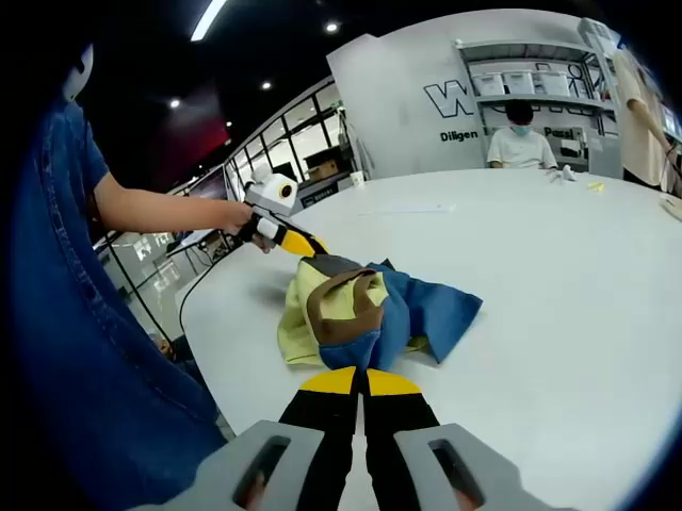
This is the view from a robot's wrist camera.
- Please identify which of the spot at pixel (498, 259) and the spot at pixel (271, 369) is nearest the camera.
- The spot at pixel (271, 369).
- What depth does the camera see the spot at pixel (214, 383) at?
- 22.6 cm.
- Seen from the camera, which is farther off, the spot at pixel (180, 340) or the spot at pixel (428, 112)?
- The spot at pixel (428, 112).
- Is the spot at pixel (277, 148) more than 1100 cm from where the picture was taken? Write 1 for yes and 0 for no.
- 0
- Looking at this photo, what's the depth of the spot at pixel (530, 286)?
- 21.5 cm.
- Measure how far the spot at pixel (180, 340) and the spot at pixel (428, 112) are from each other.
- 310.3 cm.
